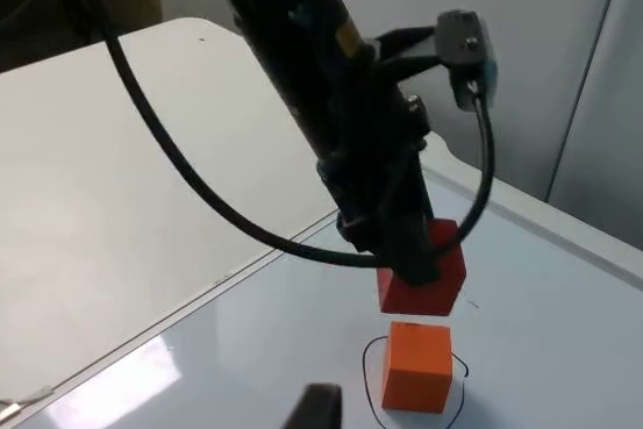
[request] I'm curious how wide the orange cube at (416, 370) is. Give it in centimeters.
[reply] 5.0 cm
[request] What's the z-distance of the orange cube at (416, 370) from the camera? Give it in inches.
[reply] 20.8 in
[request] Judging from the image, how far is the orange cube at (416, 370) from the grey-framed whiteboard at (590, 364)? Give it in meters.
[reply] 0.184 m
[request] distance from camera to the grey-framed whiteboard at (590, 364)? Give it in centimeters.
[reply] 62.2 cm
